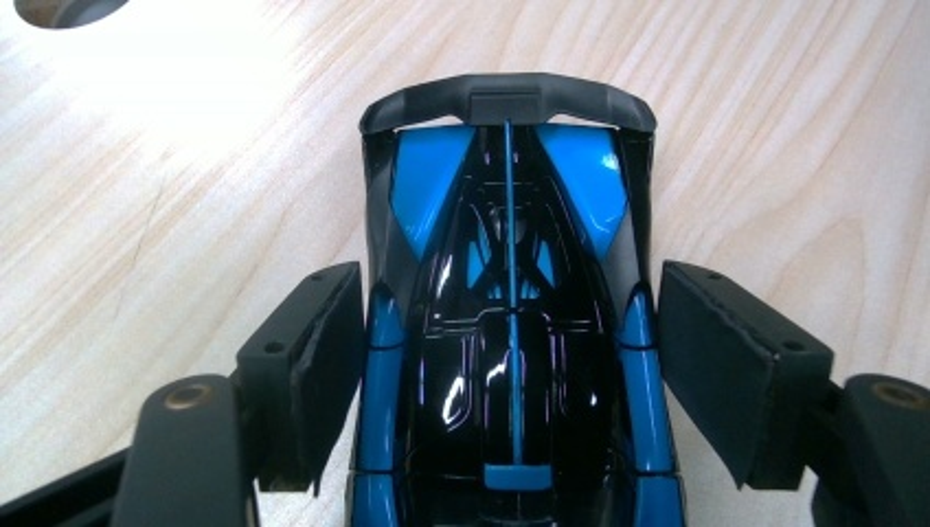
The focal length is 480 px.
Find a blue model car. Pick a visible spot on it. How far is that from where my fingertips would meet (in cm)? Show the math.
Where the fingertips would meet: pixel (506, 295), depth ≈ 11.4 cm
Blue model car: pixel (514, 435), depth ≈ 8.1 cm
Ahead = object depth − fingertip depth = 8.1 − 11.4 = -3.3 cm
Right of the fingertips ≈ -0.1 cm
Down from the fingertips ≈ 2.2 cm
Distance = √(ahead² + right² + down²) = √((-3.3)² + (-0.1)² + 2.2²) = 4.0 cm
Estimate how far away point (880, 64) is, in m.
0.15
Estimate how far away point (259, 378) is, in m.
0.07
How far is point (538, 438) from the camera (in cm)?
8.0
